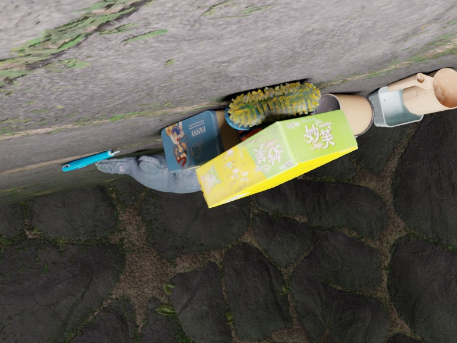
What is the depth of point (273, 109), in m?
0.784
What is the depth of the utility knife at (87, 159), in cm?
120.7
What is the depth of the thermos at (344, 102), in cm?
112.3
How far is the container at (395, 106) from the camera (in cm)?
124.9
